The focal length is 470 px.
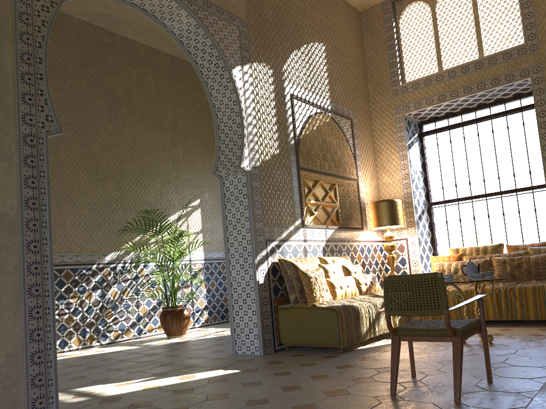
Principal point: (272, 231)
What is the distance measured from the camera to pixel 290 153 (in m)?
9.13

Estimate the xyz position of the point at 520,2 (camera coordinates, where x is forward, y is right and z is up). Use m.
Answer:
(10.02, 5.24, 4.85)

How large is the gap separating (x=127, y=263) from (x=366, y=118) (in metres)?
7.05

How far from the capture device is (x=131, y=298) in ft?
38.8

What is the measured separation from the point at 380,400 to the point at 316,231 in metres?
5.13

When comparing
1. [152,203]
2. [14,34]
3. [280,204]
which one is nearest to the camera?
[14,34]

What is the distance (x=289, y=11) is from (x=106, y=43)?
526 centimetres

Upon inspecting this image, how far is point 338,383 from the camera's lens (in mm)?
5472

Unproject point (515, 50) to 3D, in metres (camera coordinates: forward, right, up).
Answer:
(10.05, 5.17, 3.85)

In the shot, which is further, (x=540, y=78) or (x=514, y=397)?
(x=540, y=78)

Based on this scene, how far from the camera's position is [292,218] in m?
8.92

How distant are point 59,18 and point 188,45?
520cm

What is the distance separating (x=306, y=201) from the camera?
32.2 ft

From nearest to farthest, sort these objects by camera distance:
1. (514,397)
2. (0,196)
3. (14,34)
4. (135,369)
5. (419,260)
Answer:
(514,397)
(0,196)
(14,34)
(135,369)
(419,260)

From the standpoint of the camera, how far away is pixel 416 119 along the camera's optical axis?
12.1 m

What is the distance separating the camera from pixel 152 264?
12.4 metres

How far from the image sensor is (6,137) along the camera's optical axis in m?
5.03

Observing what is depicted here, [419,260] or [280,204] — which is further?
[419,260]

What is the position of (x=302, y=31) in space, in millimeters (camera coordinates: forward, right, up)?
(10019, 617, 4243)

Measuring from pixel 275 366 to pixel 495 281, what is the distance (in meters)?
5.29

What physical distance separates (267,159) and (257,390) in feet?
14.4

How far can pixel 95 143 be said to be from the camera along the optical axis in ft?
38.0

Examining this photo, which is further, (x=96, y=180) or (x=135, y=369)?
(x=96, y=180)
